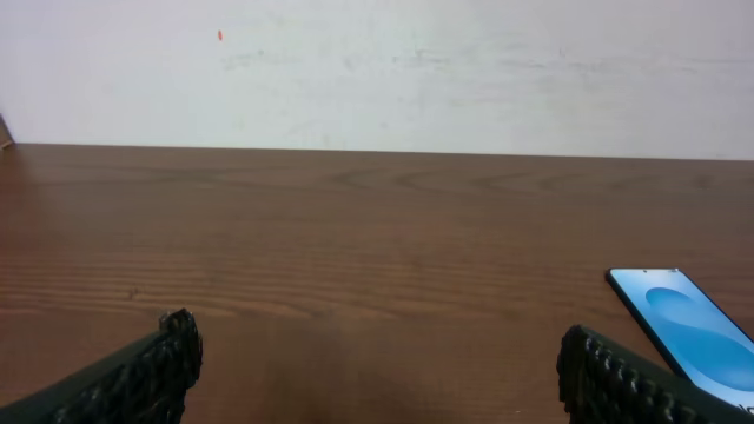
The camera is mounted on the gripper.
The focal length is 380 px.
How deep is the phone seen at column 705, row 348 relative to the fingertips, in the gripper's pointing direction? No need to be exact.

6 inches

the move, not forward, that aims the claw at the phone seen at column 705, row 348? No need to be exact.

10 inches to the right and 6 inches down

